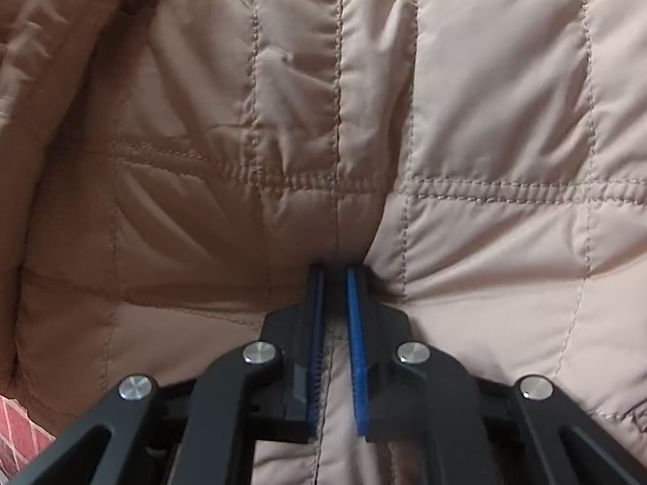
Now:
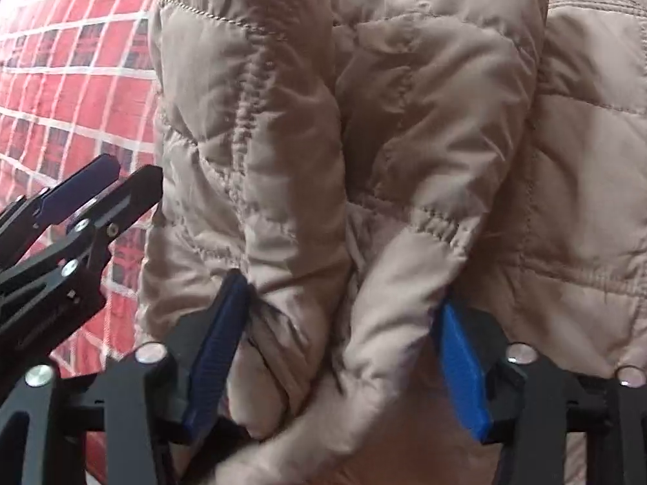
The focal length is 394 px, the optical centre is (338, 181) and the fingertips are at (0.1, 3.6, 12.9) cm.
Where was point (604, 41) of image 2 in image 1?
out of view
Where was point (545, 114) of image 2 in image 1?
[157, 11]
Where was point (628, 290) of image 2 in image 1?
[234, 175]
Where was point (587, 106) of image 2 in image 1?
out of view
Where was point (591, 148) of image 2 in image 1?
[187, 25]
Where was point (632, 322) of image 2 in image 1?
[257, 217]
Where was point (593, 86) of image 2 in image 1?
out of view
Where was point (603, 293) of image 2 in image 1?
[204, 180]
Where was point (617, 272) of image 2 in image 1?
[214, 152]
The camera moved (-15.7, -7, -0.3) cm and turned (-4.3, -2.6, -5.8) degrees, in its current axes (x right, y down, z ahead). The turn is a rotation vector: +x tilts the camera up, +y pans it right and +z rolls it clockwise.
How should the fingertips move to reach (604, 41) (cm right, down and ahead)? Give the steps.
In image 1: out of view, so can't triangulate
Depth by eye: about 15.6 cm
Right of the camera: about 13.4 cm
Down from the camera: about -7.1 cm
Offset = (right, down, depth) - fingertips = (13.4, -7.1, 15.6) - (0.1, 3.6, 12.9) = (13.3, -10.7, 2.7) cm
Between the fingers? no
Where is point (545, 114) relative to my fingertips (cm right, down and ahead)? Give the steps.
In image 1: (157, 11)
Lens distortion: too large to triangulate
Depth by eye: about 16.0 cm
Right of the camera: about 9.4 cm
Down from the camera: about -3.0 cm
Offset = (right, down, depth) - fingertips = (9.4, -3.0, 16.0) - (0.1, 3.6, 12.9) = (9.3, -6.6, 3.1) cm
Between the fingers? no
